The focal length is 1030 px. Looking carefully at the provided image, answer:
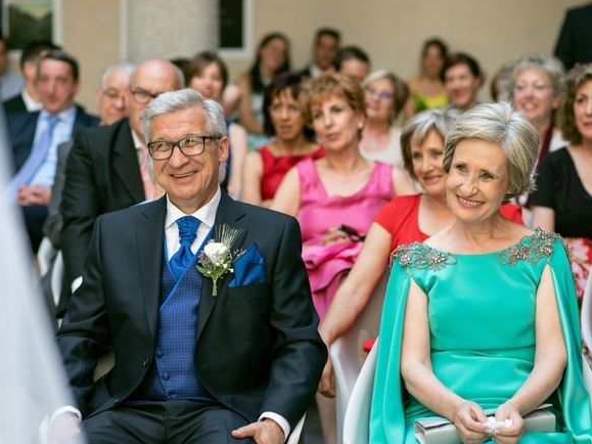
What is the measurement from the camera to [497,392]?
3.32 m

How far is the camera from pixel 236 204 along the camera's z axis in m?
3.69

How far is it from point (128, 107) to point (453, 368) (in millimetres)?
3202

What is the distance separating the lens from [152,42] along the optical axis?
7.35 m

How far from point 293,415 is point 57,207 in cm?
259

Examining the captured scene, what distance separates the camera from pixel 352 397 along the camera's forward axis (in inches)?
131

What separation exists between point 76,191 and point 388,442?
93.4 inches

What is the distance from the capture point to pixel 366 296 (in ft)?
13.7

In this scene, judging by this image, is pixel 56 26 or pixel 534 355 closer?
pixel 534 355

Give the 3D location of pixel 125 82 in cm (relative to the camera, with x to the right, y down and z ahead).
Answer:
(-110, -90, 659)

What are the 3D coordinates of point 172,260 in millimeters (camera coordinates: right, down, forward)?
(-428, 133, 3557)

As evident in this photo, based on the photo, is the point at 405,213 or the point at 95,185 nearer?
the point at 405,213

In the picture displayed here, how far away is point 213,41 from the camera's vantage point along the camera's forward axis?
753 cm

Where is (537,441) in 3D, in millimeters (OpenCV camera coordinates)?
(740, 672, 3154)

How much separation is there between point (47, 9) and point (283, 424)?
28.0 ft

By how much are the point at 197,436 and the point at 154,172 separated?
99 cm

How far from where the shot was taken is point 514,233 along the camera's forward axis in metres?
3.51

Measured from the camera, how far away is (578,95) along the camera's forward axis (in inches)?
202

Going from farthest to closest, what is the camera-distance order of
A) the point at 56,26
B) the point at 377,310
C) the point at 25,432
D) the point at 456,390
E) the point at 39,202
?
the point at 56,26, the point at 39,202, the point at 377,310, the point at 456,390, the point at 25,432

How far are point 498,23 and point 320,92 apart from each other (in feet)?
18.4

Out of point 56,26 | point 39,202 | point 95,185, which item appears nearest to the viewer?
point 95,185

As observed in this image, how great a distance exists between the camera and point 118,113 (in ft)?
21.6

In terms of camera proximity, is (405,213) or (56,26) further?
(56,26)
